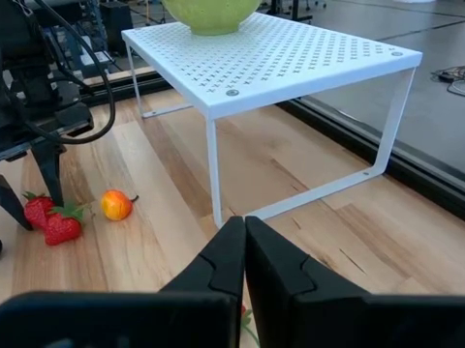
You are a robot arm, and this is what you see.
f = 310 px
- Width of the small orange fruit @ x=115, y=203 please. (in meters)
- approximately 0.033 meters
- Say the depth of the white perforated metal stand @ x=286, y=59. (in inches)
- approximately 11.9 inches
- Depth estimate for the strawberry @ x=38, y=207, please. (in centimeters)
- approximately 31.9 centimeters
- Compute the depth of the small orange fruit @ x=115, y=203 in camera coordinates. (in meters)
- approximately 0.326 meters
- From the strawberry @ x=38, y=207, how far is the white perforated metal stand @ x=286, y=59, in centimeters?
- approximately 28.9 centimeters
